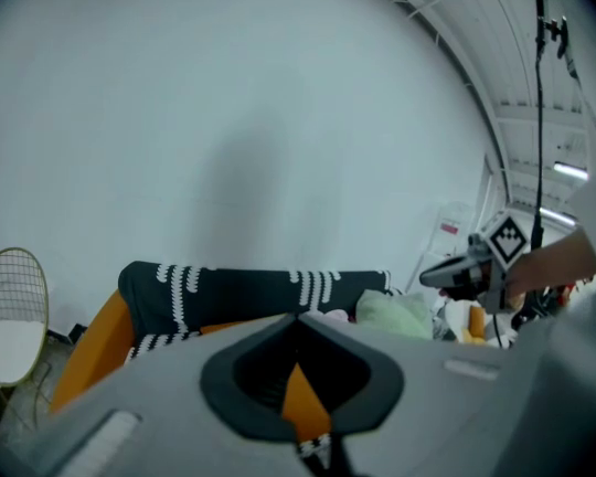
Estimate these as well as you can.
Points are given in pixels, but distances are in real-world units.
Input: What's the spatial distance between pixel (400, 203) and pixel (245, 178)?
Output: ~1041 mm
Input: Estimate the distance that separates pixel (299, 202) and pixel (259, 248).
Output: ~304 mm
Input: What is the distance between the camera and pixel (259, 248)?
Output: ~813 mm
Input: Now find how far pixel (156, 186) is from pixel (390, 126).
Output: ~1284 mm
Input: What depth would a depth sensor at the camera report for pixel (400, 203)?
Output: ~1082 mm
